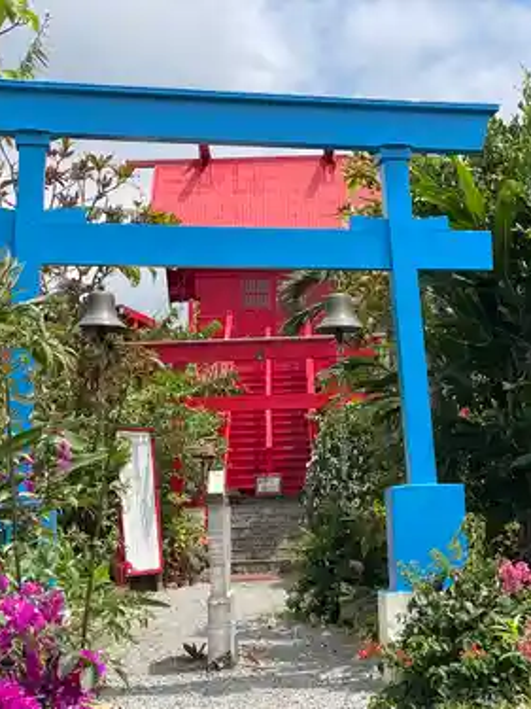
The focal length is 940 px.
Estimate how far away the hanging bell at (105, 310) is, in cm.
593.8
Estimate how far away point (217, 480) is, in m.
7.613
